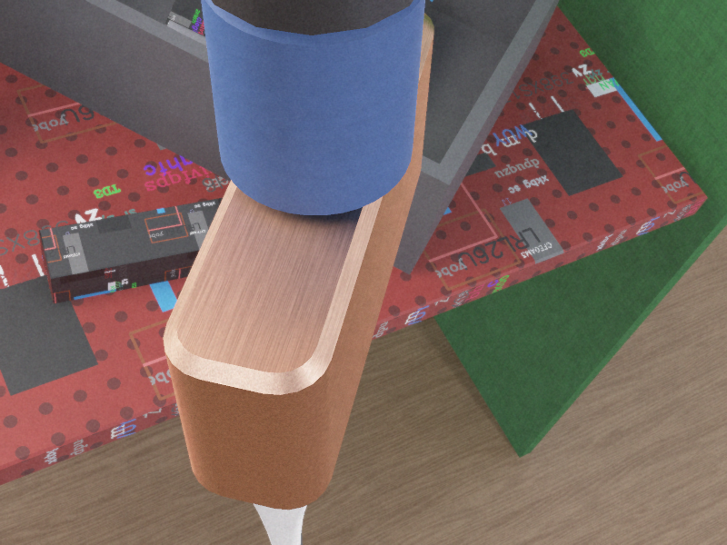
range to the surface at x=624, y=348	1605 millimeters
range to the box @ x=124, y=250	737 millimeters
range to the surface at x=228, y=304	219 millimeters
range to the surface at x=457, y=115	915 millimeters
